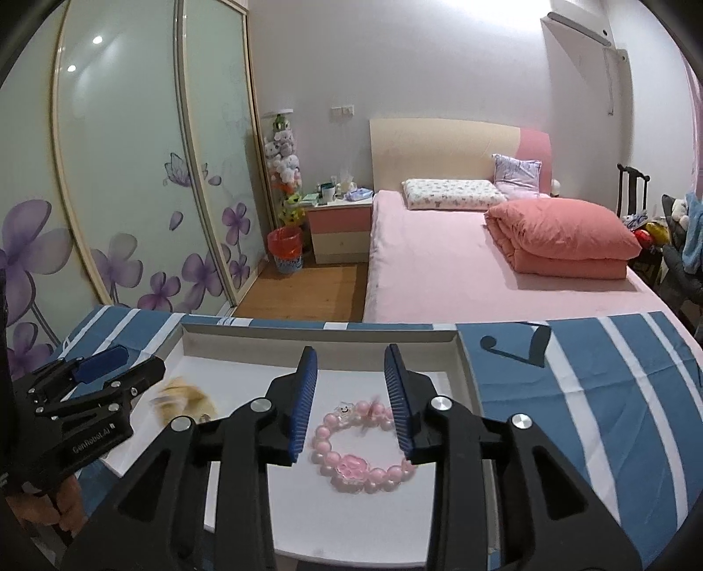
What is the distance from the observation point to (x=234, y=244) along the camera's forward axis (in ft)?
5.483

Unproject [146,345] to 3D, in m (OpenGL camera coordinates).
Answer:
(-0.302, -0.089, -0.310)

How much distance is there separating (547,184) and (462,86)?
3.342 feet

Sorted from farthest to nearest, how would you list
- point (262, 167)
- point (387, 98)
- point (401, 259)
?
point (262, 167)
point (387, 98)
point (401, 259)

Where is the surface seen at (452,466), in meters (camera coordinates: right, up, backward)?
(0.025, -0.044, -0.052)

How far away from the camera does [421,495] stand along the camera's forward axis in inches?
5.87

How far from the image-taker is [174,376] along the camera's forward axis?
0.853 ft

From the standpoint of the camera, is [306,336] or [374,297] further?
[374,297]

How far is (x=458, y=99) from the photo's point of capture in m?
1.557

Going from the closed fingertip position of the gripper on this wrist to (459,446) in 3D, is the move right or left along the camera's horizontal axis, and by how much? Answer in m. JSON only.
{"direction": "right", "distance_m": 0.027}

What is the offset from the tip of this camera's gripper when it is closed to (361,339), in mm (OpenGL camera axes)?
(10, -17, -138)

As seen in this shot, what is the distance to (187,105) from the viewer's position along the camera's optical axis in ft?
3.268

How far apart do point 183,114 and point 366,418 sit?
1579mm

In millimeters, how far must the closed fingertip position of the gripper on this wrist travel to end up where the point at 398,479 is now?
118

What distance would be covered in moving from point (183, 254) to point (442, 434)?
145.7 centimetres

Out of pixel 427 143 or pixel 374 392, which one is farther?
pixel 427 143

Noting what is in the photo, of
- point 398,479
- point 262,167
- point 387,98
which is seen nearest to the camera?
point 398,479

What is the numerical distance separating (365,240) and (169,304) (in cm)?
131.7

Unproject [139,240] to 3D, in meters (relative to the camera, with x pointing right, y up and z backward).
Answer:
(-0.908, 0.192, -0.892)

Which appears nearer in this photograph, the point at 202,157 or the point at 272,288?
the point at 202,157

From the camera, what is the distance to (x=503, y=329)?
28.8 centimetres

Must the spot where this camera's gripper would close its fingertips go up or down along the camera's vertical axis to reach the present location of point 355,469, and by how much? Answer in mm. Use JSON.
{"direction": "down", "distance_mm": 98}

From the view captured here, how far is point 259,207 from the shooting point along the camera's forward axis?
2005mm

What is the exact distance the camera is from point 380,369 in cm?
25.8

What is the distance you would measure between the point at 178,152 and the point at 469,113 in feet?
6.418

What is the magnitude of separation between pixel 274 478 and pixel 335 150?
209.1cm

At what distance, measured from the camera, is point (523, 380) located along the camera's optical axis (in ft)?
0.726
